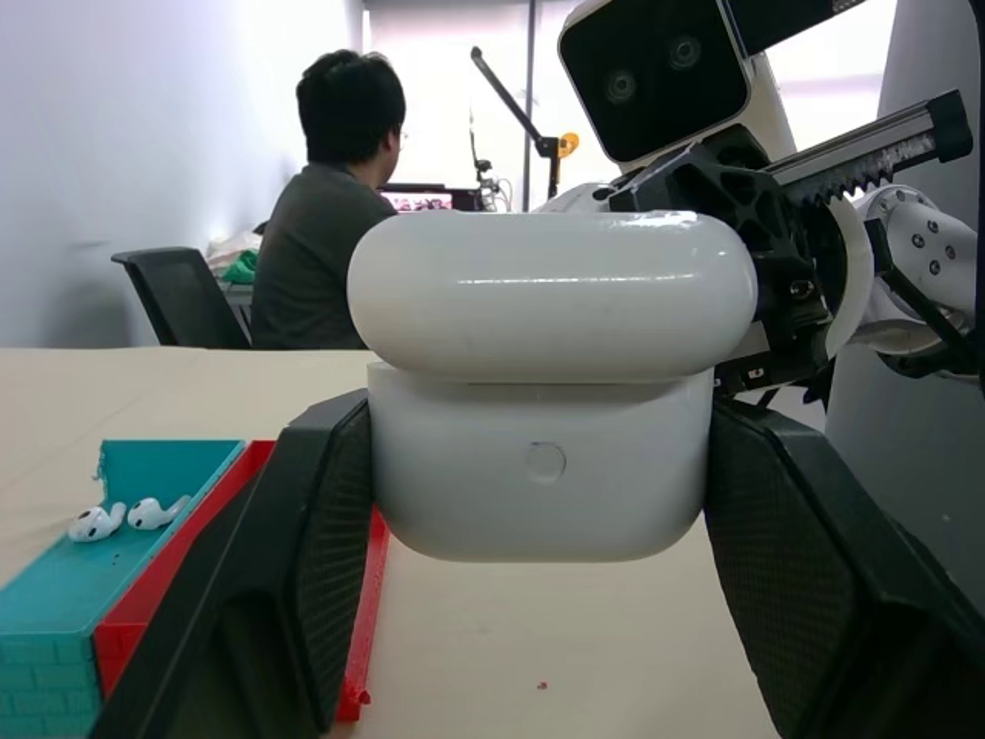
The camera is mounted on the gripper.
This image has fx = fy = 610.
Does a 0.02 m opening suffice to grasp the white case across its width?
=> no
